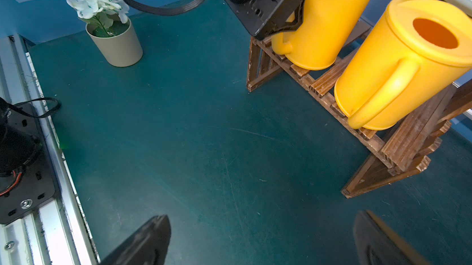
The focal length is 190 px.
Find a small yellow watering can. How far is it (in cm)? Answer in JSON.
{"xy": [425, 43], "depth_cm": 16.6}
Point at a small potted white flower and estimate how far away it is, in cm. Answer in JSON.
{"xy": [100, 7], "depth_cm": 34.0}
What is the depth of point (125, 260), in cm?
7.0
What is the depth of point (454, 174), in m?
0.416
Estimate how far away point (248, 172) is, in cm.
36.6
